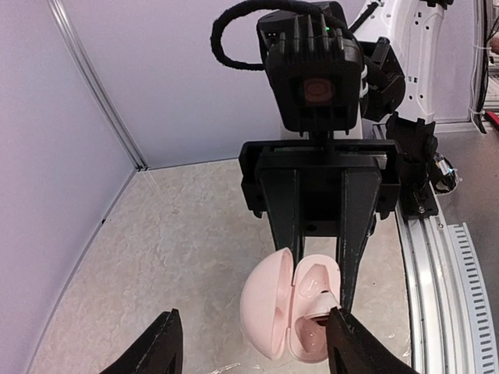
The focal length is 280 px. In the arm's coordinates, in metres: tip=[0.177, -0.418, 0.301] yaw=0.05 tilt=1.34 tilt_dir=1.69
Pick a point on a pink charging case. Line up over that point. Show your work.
Pink charging case: at (281, 301)
Going straight down, the gripper lands at: (255, 325)
Error right in the picture ~ 0.010 m
Error up in the picture ~ 0.009 m
Picture right, in the arm's axes = (cos(yaw), sin(yaw)) = (cos(0.05), sin(0.05)) = (0.999, 0.050)
Picture up, in the arm's axes = (-sin(yaw), cos(yaw)) = (-0.050, 0.999)
Move = error right * picture right + error up * picture up = 0.010 * (0.999, 0.050) + 0.009 * (-0.050, 0.999) = (0.010, 0.009) m
Target = tip + move = (0.177, -0.418) + (0.010, 0.009) = (0.187, -0.409) m
Length of the move = sqrt(0.010**2 + 0.009**2) = 0.013 m
Lined up before moving (within 0.02 m)? 0.013 < 0.02, so yes
